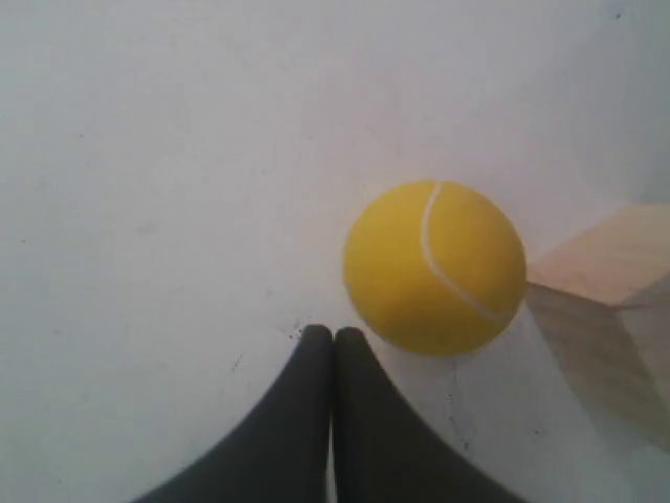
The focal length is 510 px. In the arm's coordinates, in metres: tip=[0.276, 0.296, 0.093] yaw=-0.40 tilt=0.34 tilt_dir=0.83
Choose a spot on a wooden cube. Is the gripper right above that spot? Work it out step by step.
Wooden cube: at (607, 314)
Where the gripper would land: (305, 308)
Error right in the image ~ 0.082 m
Error up in the image ~ 0.008 m
Image right, in the arm's axes = (cos(yaw), sin(yaw)) = (cos(-0.40), sin(-0.40)) = (0.921, -0.389)
Image up, in the arm's axes = (-sin(yaw), cos(yaw)) = (0.389, 0.921)
Move = error right * image right + error up * image up = 0.082 * (0.921, -0.389) + 0.008 * (0.389, 0.921) = (0.079, -0.025) m
New position = tip + move = (0.276, 0.296) + (0.079, -0.025) = (0.355, 0.271) m
Length of the move = sqrt(0.079**2 + (-0.025)**2) = 0.083 m
Lined up (within 0.02 m)? 0.083 >= 0.02, so no
